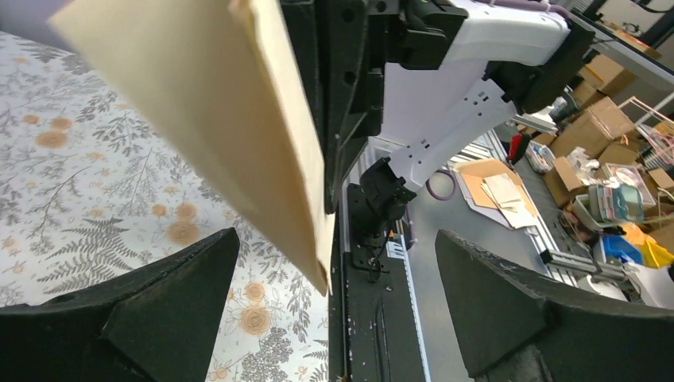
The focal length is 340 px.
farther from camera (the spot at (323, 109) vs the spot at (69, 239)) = spot at (69, 239)
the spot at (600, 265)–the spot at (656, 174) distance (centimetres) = 280.5
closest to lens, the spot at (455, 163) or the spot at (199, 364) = spot at (199, 364)
